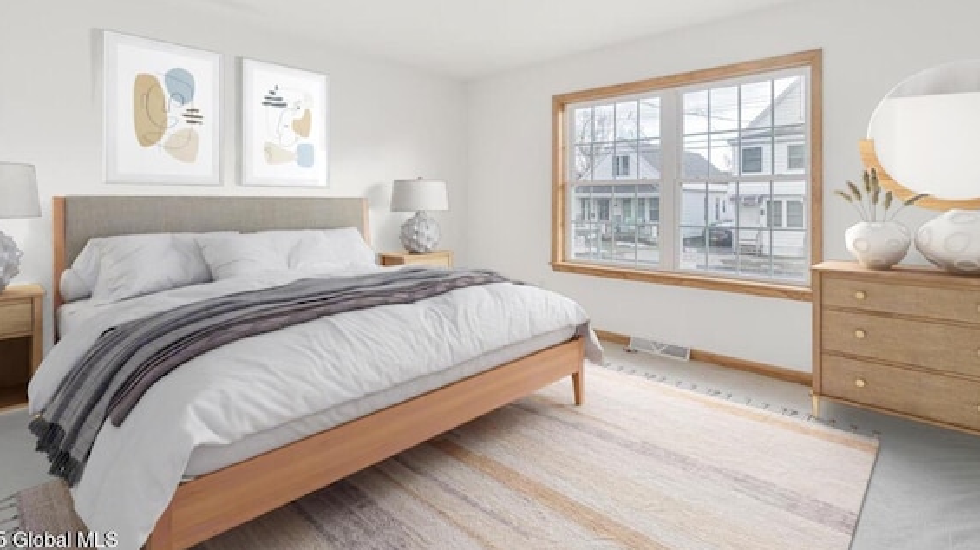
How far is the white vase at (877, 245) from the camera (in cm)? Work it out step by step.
Opposite edges: (845, 244), (911, 244)
Actual span ≈ 33.7 cm
Apparent span = 911 − 845 = 66 px
Focal length ≈ 520 px
Distance from the camera = focal length × actual span ÷ apparent span = 520 × 33.7 ÷ 66 = 265.5 cm
